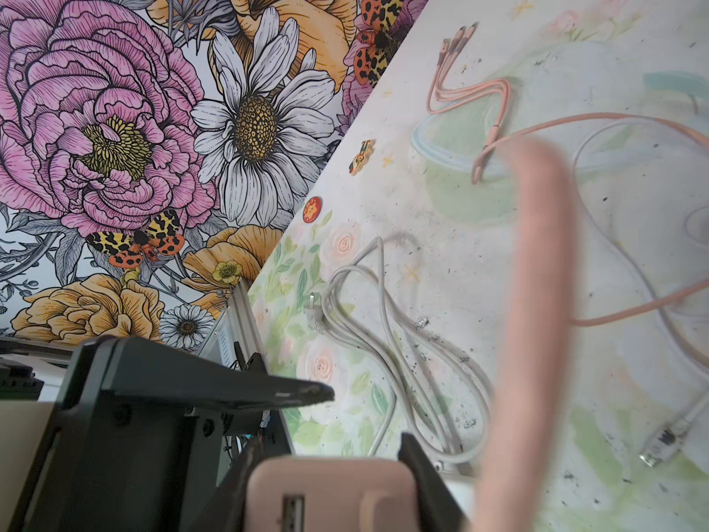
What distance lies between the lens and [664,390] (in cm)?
20.2

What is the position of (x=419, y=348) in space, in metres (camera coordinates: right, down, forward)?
(0.069, 0.084, 0.323)

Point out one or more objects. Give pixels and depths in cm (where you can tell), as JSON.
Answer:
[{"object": "adapter", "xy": [329, 483], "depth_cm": 6.5}, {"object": "split cable", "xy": [485, 88]}]

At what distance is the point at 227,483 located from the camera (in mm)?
67

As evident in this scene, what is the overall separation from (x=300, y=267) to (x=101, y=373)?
424 mm

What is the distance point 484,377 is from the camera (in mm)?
272

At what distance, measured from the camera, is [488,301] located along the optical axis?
0.29 m

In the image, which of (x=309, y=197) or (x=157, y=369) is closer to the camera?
(x=157, y=369)

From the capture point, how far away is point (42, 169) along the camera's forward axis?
0.43 meters

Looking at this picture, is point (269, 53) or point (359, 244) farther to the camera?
point (269, 53)

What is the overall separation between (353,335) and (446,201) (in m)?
0.19

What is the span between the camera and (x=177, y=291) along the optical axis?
0.62 metres

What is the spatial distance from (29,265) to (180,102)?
0.37m

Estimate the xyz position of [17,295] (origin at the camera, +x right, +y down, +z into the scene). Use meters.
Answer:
(-0.603, 0.049, 0.483)

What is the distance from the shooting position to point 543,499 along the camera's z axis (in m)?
0.22

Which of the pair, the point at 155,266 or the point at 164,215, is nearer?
the point at 164,215

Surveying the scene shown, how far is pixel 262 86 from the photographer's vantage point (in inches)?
20.51

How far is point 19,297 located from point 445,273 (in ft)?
2.36
